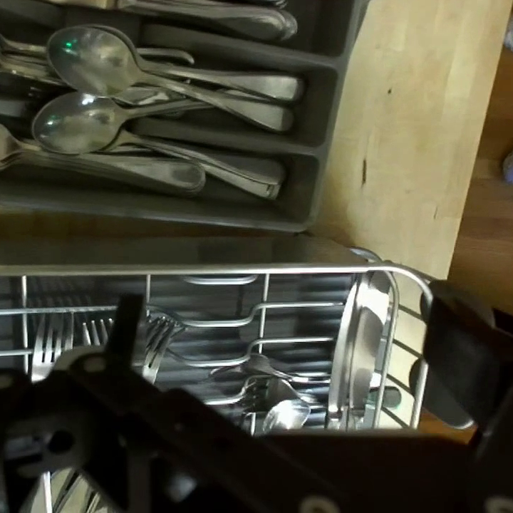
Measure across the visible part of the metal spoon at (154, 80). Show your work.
Physical size: about 18.8 cm
Edges: (47, 45), (291, 126)
Size in the image = sqrt((291 - 47)^2 + (126 - 45)^2) = 257 px
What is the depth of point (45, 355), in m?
0.376
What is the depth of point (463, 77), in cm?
42.6
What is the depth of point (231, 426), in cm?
8.9
